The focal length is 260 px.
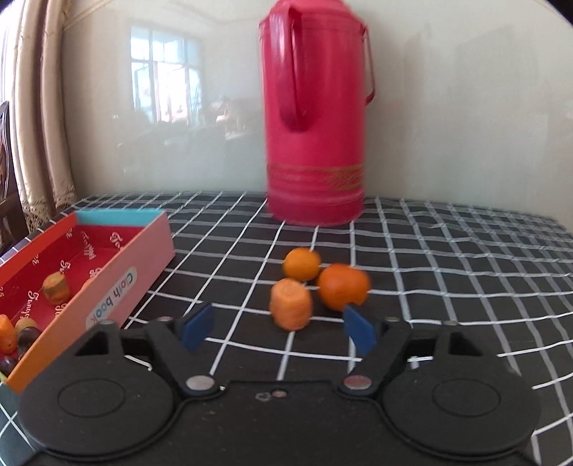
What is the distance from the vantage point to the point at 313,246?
298 millimetres

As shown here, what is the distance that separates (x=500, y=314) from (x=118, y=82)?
29.63 inches

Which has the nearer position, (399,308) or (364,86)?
(399,308)

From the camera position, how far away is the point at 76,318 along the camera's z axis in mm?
137

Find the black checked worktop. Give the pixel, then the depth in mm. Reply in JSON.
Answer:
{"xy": [447, 286], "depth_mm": 219}

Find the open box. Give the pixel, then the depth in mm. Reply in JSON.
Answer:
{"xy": [143, 265], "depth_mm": 224}

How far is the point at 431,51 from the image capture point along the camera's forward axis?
0.306 m

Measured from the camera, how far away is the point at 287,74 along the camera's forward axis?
0.767 ft

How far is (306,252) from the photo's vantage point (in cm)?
23.6

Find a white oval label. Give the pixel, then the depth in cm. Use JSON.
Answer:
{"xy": [111, 302], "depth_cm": 17.8}

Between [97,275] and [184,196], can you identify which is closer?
[97,275]

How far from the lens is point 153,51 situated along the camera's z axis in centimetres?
39.5

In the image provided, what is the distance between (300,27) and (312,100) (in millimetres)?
91

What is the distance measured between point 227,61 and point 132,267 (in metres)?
0.393

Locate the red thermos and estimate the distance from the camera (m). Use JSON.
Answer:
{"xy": [315, 118], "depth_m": 0.282}

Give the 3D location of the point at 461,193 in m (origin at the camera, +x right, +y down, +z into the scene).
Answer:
(0.337, -0.092, 0.404)

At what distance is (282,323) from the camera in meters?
0.190

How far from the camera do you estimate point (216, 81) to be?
0.412 metres

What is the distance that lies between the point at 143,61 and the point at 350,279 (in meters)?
0.571

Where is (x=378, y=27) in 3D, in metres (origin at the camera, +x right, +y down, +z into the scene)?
(0.162, -0.355, 0.310)

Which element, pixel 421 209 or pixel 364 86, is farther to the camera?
pixel 421 209

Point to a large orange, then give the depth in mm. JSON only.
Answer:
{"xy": [341, 291], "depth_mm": 189}

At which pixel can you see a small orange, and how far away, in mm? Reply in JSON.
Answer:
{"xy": [302, 264], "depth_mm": 230}
